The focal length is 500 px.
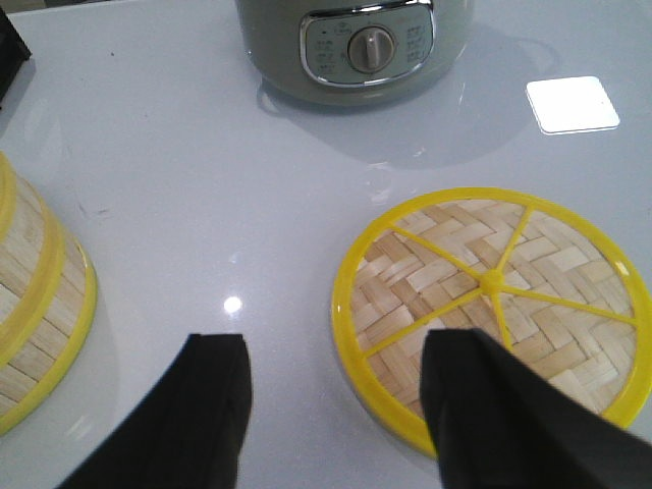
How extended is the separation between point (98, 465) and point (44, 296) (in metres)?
0.327

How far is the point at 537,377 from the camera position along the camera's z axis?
3.38 inches

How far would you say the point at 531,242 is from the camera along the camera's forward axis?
373 mm

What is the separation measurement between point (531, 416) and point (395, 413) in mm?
261

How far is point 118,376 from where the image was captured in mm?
377

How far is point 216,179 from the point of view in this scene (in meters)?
0.490

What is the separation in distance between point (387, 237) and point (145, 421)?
329 millimetres

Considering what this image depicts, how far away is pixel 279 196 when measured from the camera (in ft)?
1.538

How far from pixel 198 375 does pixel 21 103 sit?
0.628 metres

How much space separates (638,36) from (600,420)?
0.620 m

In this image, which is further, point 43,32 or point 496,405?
point 43,32

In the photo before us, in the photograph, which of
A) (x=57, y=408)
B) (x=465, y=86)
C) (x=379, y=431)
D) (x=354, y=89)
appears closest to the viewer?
(x=379, y=431)

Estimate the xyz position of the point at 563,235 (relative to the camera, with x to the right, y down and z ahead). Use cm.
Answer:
(18.2, 0.2, 38.2)

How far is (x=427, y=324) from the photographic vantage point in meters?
0.339

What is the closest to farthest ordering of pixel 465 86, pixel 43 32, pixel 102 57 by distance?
1. pixel 465 86
2. pixel 102 57
3. pixel 43 32

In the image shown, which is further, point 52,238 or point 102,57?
point 102,57

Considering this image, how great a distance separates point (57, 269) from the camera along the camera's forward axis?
0.372 meters

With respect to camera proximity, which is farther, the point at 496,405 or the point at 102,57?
the point at 102,57

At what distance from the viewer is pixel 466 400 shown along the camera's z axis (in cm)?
8.7

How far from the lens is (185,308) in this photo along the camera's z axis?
40.7 centimetres

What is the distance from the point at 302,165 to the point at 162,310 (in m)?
0.188

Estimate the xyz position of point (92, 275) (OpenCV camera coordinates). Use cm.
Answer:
(-19.4, 3.6, 42.4)

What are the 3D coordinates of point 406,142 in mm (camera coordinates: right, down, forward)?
(83, -89, 494)
